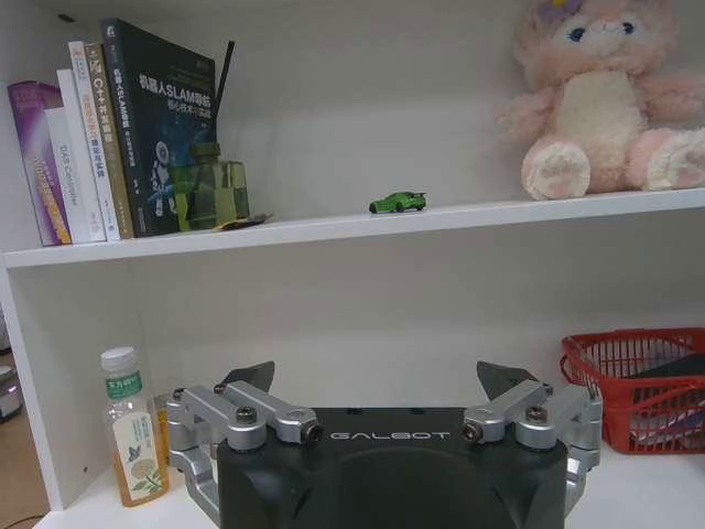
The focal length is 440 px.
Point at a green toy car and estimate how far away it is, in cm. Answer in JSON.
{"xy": [397, 201], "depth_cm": 53.0}
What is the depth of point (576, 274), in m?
0.69
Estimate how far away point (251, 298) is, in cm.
73.9
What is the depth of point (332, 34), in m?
0.65
